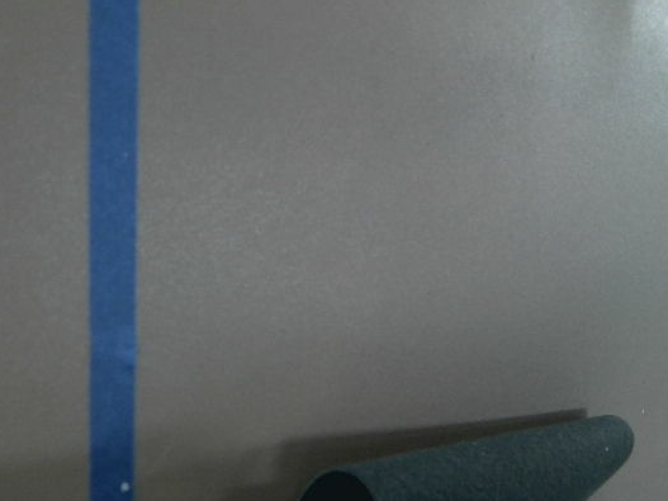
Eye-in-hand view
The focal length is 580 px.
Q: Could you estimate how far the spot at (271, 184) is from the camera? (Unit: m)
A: 0.157 m
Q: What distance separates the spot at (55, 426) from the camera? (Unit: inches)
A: 5.2 in
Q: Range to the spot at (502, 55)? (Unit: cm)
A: 20.7 cm
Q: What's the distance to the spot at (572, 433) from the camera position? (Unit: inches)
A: 9.3 in
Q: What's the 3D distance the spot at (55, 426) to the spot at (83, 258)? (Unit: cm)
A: 3.9 cm
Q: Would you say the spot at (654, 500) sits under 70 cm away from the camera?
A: Yes
